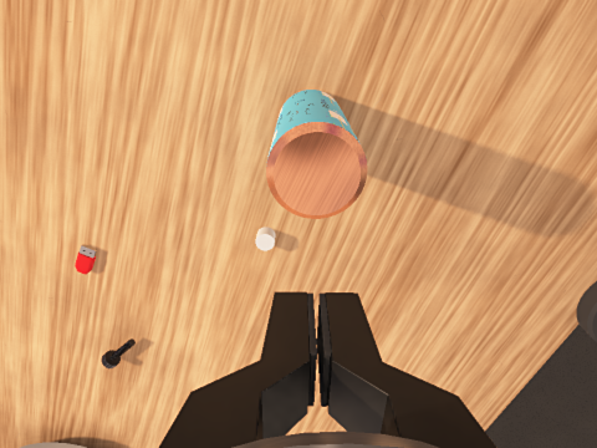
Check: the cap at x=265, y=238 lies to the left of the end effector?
Yes.

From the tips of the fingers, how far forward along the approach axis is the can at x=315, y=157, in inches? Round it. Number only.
4

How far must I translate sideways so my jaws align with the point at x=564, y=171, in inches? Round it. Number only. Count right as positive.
+9

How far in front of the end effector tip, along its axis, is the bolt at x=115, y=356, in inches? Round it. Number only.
8

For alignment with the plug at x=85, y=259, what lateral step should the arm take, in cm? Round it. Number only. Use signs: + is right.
-21

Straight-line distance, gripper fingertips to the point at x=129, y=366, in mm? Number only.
410

